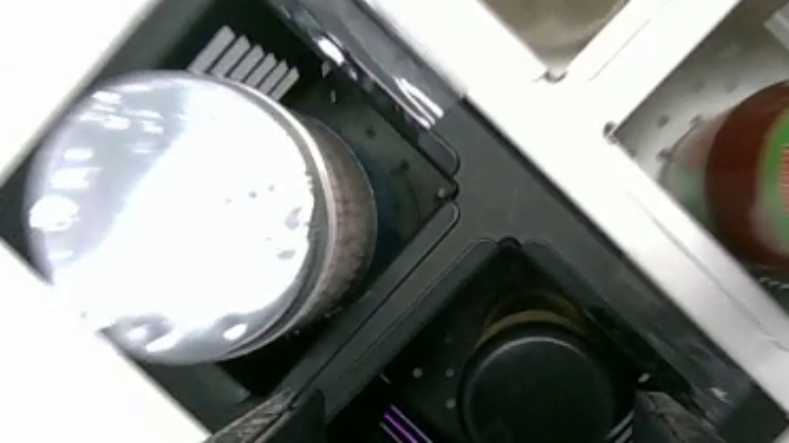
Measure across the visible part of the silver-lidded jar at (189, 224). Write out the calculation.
Physical size ≈ 5.7 cm
Endpoints: (105, 332), (283, 106)
Apparent size = √((283 - 105)² + (332 - 106)²) = 288 px
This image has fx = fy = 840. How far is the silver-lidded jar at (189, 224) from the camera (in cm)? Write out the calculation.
Depth = focal length × physical size / apparent size = 840 × 5.7 / 288 = 16.6 cm
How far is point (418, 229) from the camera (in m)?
0.208
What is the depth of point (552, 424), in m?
0.211
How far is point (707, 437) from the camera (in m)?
0.118
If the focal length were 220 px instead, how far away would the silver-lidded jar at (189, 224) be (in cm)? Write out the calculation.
Depth = focal length × physical size / apparent size = 220 × 5.7 / 288 = 4.4 cm
